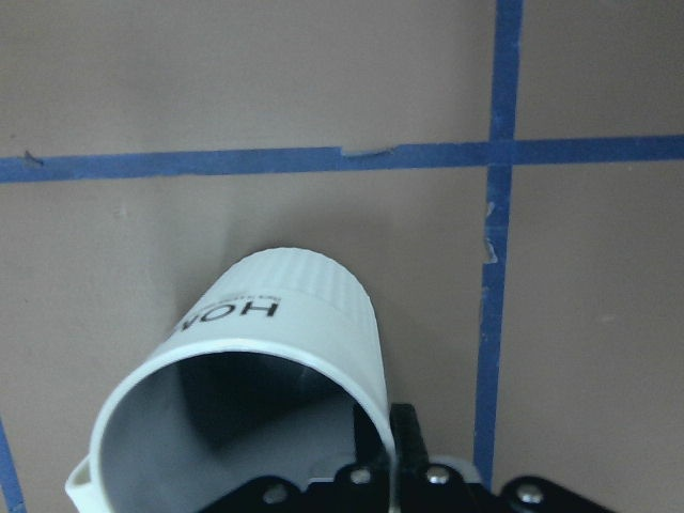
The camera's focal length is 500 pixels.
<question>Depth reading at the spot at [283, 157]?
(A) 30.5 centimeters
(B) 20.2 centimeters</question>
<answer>(B) 20.2 centimeters</answer>
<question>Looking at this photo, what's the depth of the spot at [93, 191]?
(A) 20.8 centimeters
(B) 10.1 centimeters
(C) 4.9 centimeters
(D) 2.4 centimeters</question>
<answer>(A) 20.8 centimeters</answer>
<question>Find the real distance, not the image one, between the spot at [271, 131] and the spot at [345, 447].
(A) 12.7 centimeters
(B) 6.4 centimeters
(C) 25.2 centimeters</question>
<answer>(A) 12.7 centimeters</answer>
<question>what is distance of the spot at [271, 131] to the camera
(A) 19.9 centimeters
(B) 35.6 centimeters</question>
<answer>(A) 19.9 centimeters</answer>
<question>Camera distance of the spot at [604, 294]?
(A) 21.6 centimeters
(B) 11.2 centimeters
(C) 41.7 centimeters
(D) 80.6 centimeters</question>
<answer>(A) 21.6 centimeters</answer>
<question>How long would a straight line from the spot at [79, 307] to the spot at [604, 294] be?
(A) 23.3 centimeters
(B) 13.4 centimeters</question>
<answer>(A) 23.3 centimeters</answer>
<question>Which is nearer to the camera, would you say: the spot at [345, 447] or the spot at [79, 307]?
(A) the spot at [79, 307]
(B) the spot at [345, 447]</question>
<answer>(B) the spot at [345, 447]</answer>
